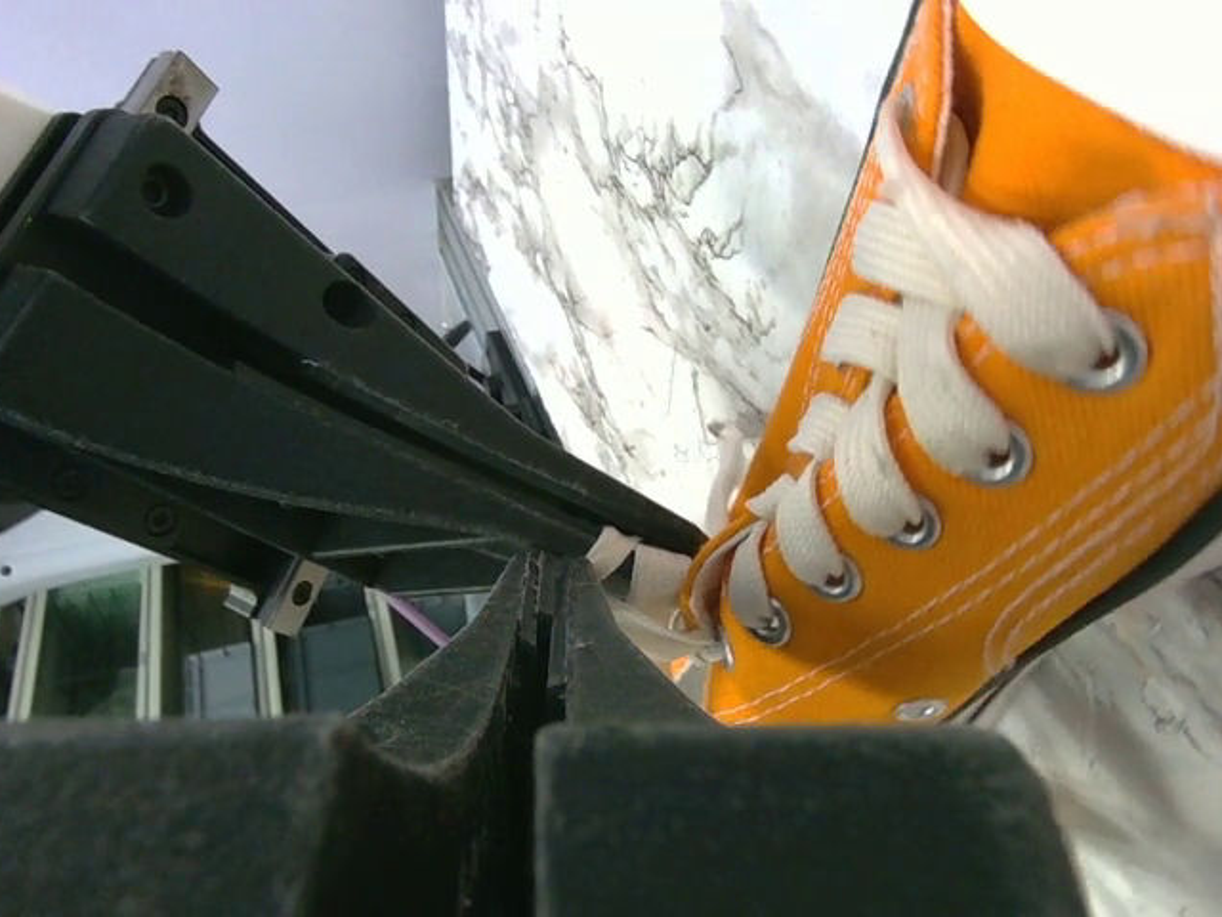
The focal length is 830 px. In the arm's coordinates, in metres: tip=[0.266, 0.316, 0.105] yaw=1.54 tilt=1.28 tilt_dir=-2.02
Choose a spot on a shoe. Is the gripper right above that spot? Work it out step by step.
Shoe: pixel (1079, 409)
Where the gripper would land: (639, 553)
Error right in the image: about 0.059 m
Error up in the image: about 0.049 m
Image right, in the arm's axes = (cos(yaw), sin(yaw)) = (cos(1.54), sin(1.54)) = (0.031, 1.000)
Image up, in the arm's axes = (-sin(yaw), cos(yaw)) = (-1.000, 0.031)
Move = error right * image right + error up * image up = 0.059 * (0.031, 1.000) + 0.049 * (-1.000, 0.031) = (-0.047, 0.061) m
Target = tip + move = (0.266, 0.316) + (-0.047, 0.061) = (0.219, 0.377) m
Length of the move = sqrt((-0.047)^2 + 0.061^2) = 0.077 m
Lined up (within 0.02 m)? 0.077 >= 0.02, so no
